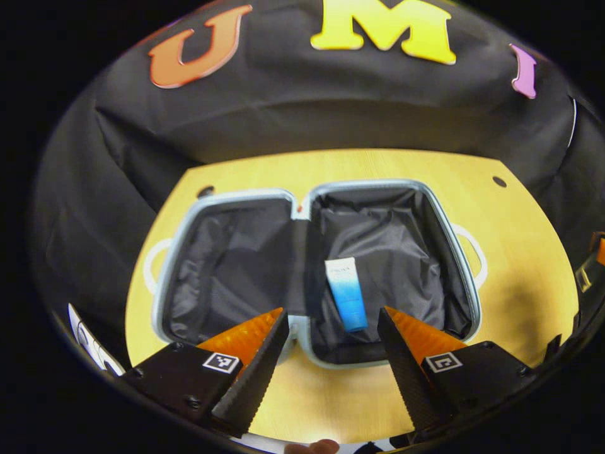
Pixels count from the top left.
Query: How far is it from the point at (374, 155) over to the point at (242, 255)?
[1] 91.4 cm
[2] 44.3 cm
[3] 21.5 cm
[4] 188.6 cm
Result: [2] 44.3 cm
Query: quick q: the point at (382, 87) under 20 cm from the cam?
[1] No
[2] Yes
Result: [1] No
Query: Which one is closer up, the point at (242, 255) or the point at (480, 139)?
[1] the point at (242, 255)
[2] the point at (480, 139)
Result: [1] the point at (242, 255)
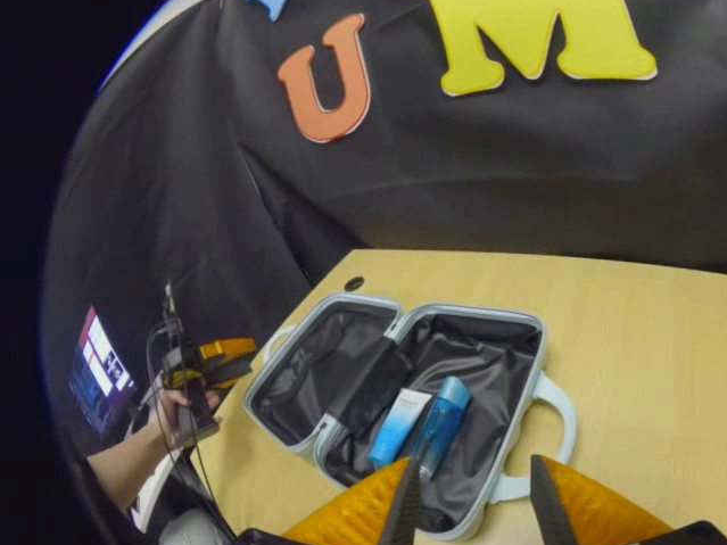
Query: How far is it from the point at (602, 257) over to the point at (335, 512)?
[1] 113.9 cm
[2] 28.3 cm
[3] 71.7 cm
[4] 45.1 cm
Result: [3] 71.7 cm
Query: quick q: the point at (319, 125) under 100 cm from the cam?
[1] Yes
[2] No
Result: [1] Yes
Query: Which one is closer up, the point at (602, 257) or the point at (718, 449)?
[1] the point at (718, 449)
[2] the point at (602, 257)
Result: [1] the point at (718, 449)
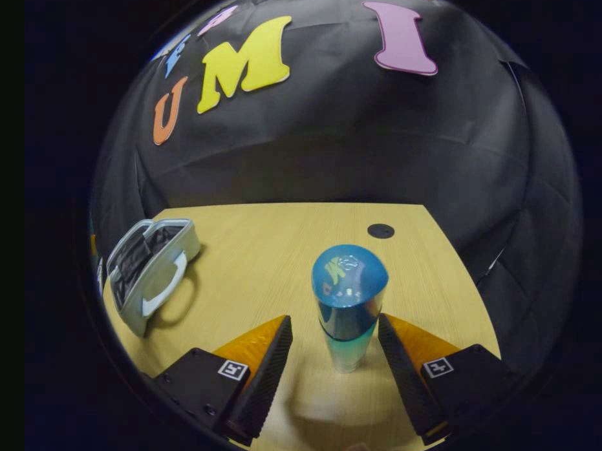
Query: How far is it from the point at (498, 271) over to the point at (275, 182)?
[1] 55.7 cm
[2] 34.6 cm
[3] 89.6 cm
Result: [3] 89.6 cm
Query: quick q: the point at (193, 124) under 110 cm from the cam?
[1] Yes
[2] No
Result: [1] Yes
Query: Which one is closer up, the point at (467, 371) or the point at (284, 386)?
[1] the point at (284, 386)
[2] the point at (467, 371)
Result: [2] the point at (467, 371)
